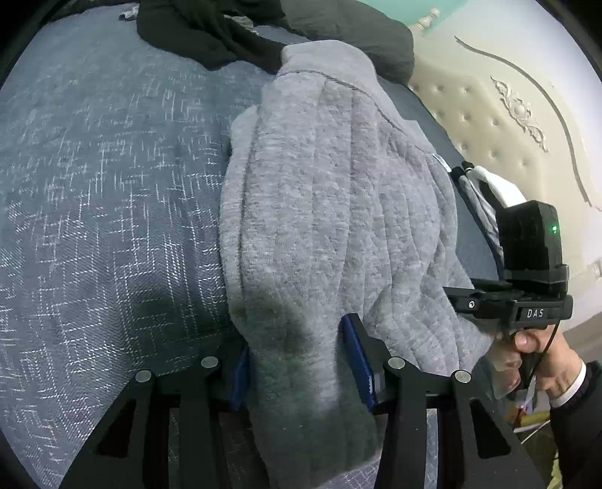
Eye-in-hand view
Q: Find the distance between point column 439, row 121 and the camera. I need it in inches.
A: The camera is 30.1 in from point column 439, row 121.
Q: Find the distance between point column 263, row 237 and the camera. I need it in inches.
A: The camera is 3.6 in from point column 263, row 237.
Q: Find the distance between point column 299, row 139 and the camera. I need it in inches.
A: The camera is 4.1 in from point column 299, row 139.
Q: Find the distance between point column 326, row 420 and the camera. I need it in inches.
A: The camera is 3.1 in from point column 326, row 420.
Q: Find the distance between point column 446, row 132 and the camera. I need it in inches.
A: The camera is 30.2 in from point column 446, row 132.
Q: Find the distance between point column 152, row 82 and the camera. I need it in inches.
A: The camera is 5.1 in from point column 152, row 82.
